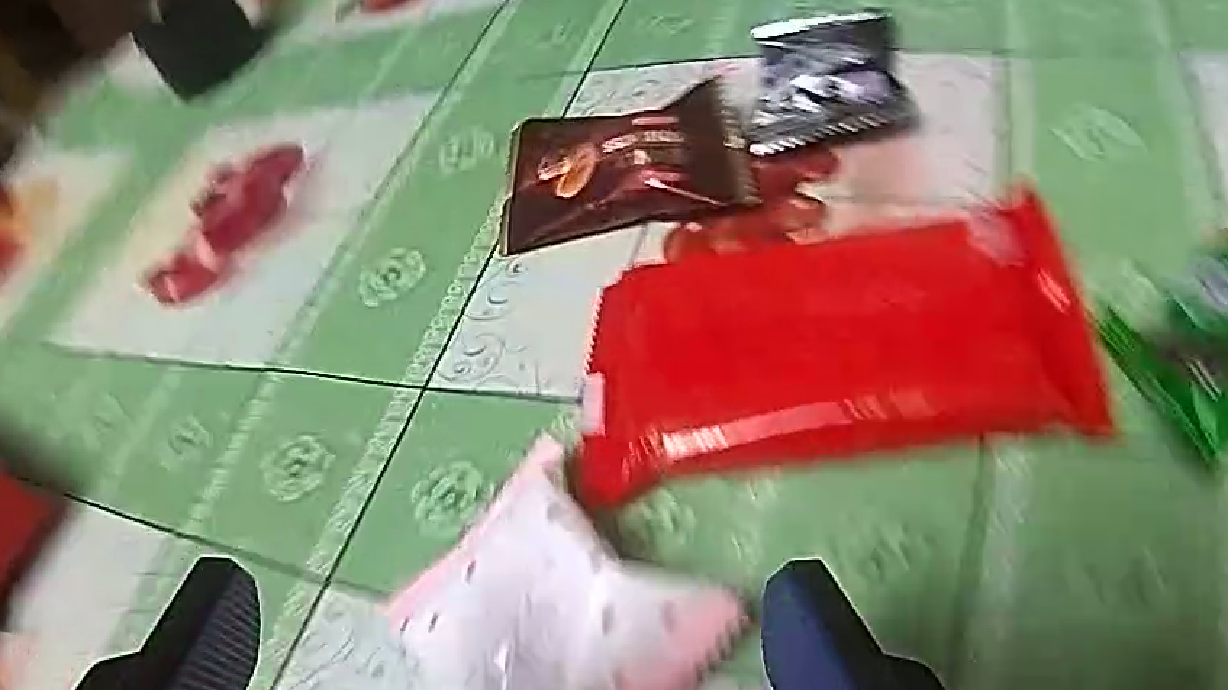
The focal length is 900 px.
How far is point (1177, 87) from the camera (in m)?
0.19
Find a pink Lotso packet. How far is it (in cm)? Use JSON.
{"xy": [566, 645], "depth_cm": 15.2}
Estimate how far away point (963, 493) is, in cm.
15.7
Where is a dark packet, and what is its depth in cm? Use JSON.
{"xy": [670, 161], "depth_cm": 23.0}
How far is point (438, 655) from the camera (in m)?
0.18
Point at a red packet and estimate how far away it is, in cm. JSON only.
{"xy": [935, 331], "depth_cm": 16.7}
